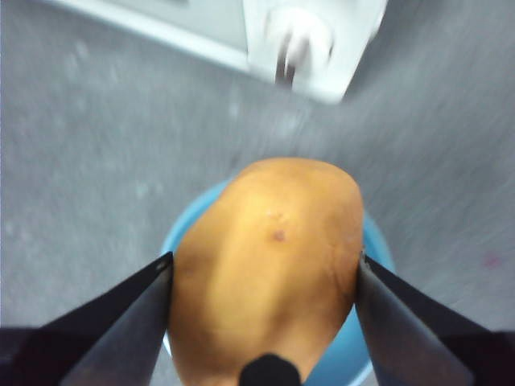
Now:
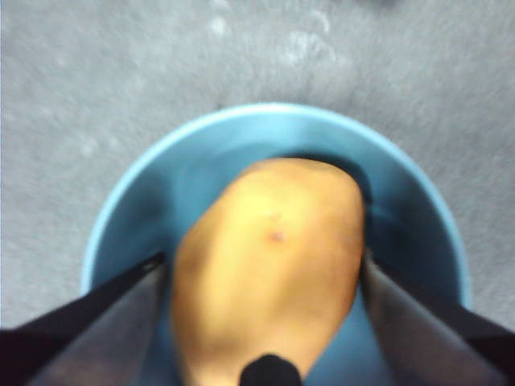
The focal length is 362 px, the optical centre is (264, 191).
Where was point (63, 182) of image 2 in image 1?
[123, 216]
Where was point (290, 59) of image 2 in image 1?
[284, 131]
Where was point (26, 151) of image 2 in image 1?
[97, 194]
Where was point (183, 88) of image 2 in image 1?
[209, 151]
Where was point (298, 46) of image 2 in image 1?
[289, 123]
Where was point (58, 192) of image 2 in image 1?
[119, 224]
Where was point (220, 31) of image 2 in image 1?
[235, 115]
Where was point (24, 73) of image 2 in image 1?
[95, 139]
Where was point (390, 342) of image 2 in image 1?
on the gripper
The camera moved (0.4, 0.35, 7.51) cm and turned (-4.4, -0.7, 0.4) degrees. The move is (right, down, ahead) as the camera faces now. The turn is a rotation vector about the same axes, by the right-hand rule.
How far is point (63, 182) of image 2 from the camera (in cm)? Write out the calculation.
Same point in image 1: (123, 216)
Lens distortion: small
Corrected for the turn = (123, 216) rotated by (4.4, 0.7, -0.4) degrees = (128, 189)
Disparity in x = 128 - 63 = 65 px
Pixels from centre = 128 - 264 = -136 px
Depth = (focal length * move right - pixels from centre * move ahead) / disparity = (362 * 0.4 - (-136) * 7.51) / 65 = (144.8 - (-1021.36)) / 65 = 1166.16 / 65 = 17.9 cm
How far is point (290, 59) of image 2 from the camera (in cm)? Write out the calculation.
Same point in image 1: (284, 131)
Lens distortion: small
Corrected for the turn = (284, 131) rotated by (4.4, 0.7, -0.4) degrees = (288, 102)
Disparity in y = 102 - 59 = 43 px
Pixels from centre = 102 - 191 = -89 px
Depth = (focal length * move down - pixels from centre * move ahead) / disparity = (362 * 0.35 - (-89) * 7.51) / 43 = (126.7 - (-668.39)) / 43 = 795.09 / 43 = 18.5 cm
